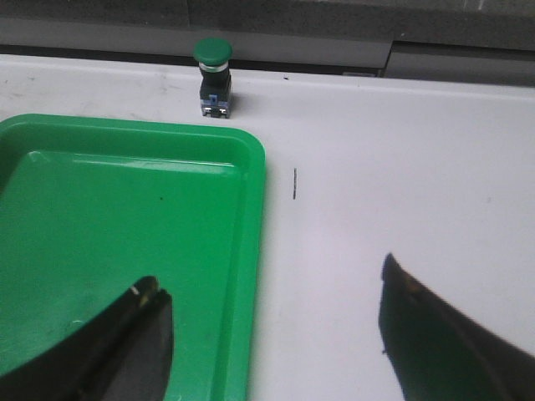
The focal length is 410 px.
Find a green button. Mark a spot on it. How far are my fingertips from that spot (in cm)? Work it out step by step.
Where the fingertips would meet: pixel (275, 303), depth ~ 11.7 cm
Green button: pixel (212, 52), depth ~ 39.5 cm
Ahead = object depth - fingertip depth = 39.5 - 11.7 = 27.8 cm
Right of the fingertips ~ -5.3 cm
Down from the fingertips ~ -16.5 cm
Total distance = sqrt(ahead**2 + right**2 + down**2) = sqrt(27.8**2 + (-5.3)**2 + (-16.5)**2) = 32.8 cm
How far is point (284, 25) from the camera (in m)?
0.439
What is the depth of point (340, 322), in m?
0.321
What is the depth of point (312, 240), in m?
0.363
